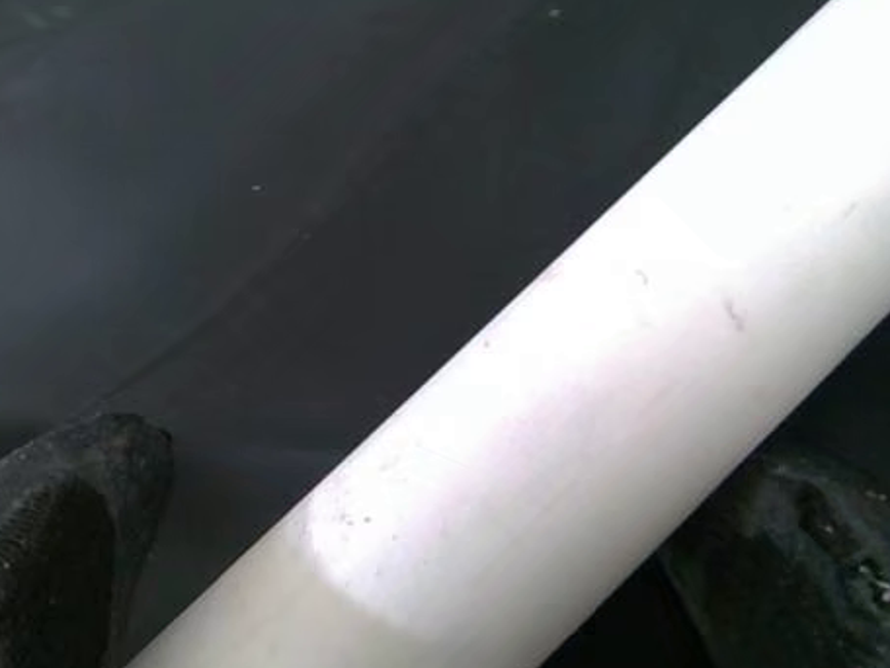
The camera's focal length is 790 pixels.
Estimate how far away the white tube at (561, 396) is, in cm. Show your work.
Physical size ≈ 2.8 cm
Endpoints: (491, 322), (680, 520)
Size in pixels = √((680 - 491)² + (520 - 322)²) = 274 px
Distance from the camera = focal length × physical size / size in pixels = 790 × 2.8 / 274 = 8.1 cm
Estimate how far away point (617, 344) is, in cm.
7.7
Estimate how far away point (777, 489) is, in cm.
7.4
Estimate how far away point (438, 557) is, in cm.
7.6
